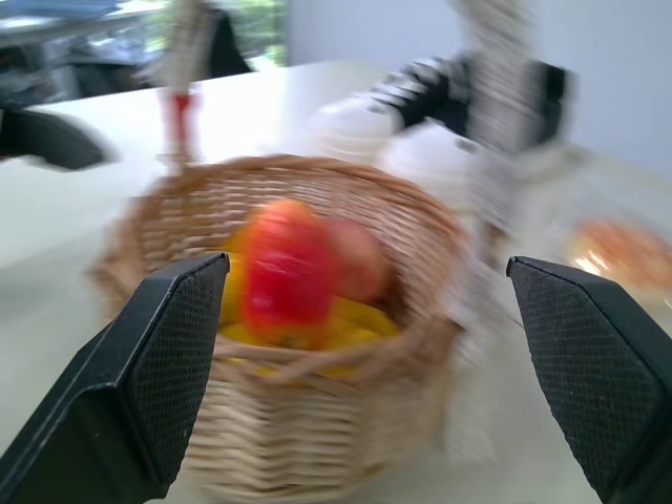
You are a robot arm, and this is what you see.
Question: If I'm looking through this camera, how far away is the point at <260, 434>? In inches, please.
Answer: Roughly 6.1 inches.

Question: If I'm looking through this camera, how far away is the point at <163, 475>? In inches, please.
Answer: Roughly 2.6 inches.

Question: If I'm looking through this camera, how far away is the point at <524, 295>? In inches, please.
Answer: Roughly 3.7 inches.

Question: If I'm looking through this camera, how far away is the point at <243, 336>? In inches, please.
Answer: Roughly 7.8 inches.

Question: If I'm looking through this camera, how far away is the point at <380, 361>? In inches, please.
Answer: Roughly 5.7 inches.

